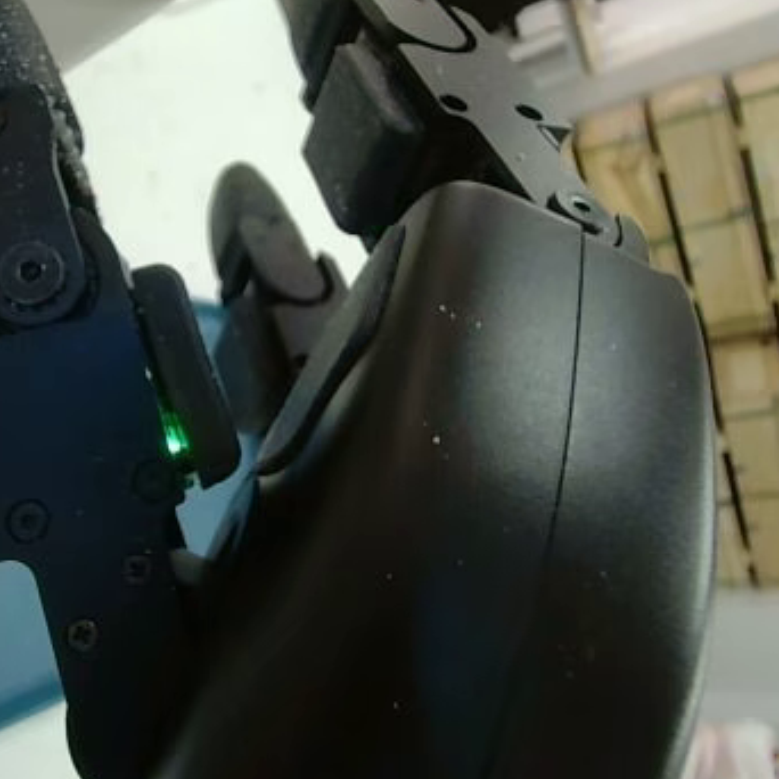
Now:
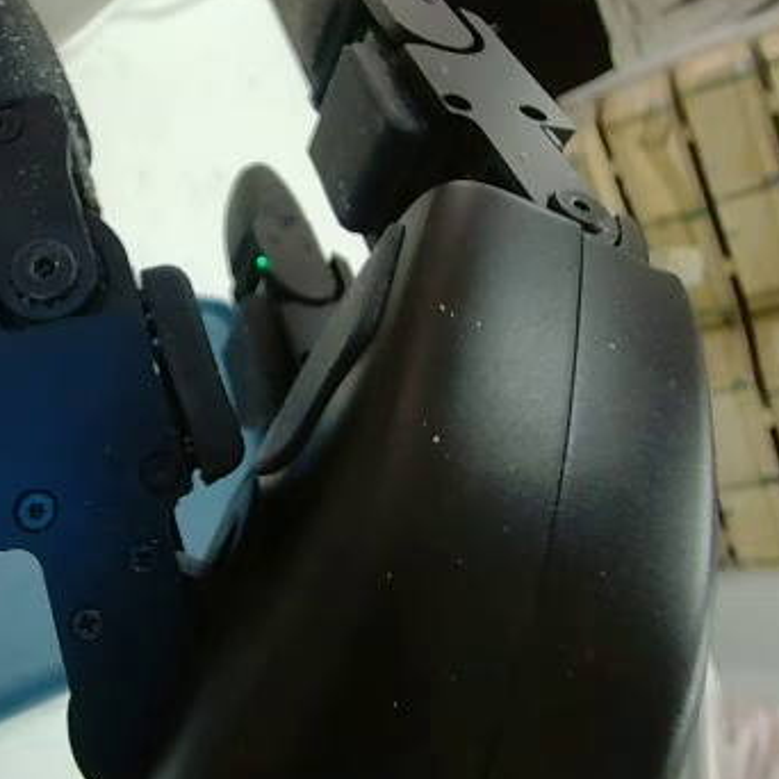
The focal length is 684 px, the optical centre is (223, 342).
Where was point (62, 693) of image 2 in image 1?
[57, 703]
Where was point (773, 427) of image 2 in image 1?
[726, 452]
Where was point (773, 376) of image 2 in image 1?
[728, 403]
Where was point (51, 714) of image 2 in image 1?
[45, 723]
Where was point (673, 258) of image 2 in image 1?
hidden
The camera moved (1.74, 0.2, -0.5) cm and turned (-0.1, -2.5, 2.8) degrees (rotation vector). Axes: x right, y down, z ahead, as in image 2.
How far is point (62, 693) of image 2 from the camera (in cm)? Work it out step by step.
Match in image 1: (57, 703)
Lens distortion: small
With the camera's turn undone = (57, 703) rotated by (0.1, 2.5, -2.8) degrees = (106, 705)
Disparity in x = 106 − 62 = 44 px
Pixels from centre = 106 − 223 = -117 px
Depth = (focal length × move right − pixels from centre × move ahead) / disparity = (684 × 1.74 − (-117) × (-0.5)) / 44 = (1190.16 − 58.5) / 44 = 1131.66 / 44 = 25.7 cm
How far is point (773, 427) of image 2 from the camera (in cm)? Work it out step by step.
Match in image 1: (726, 452)
Lens distortion: small
With the camera's turn undone = (726, 452) rotated by (0.1, 2.5, -2.8) degrees = (778, 428)
Disparity in x = 778 − 773 = 5 px, too small to triangulate
Depth ≈ 326.4 cm
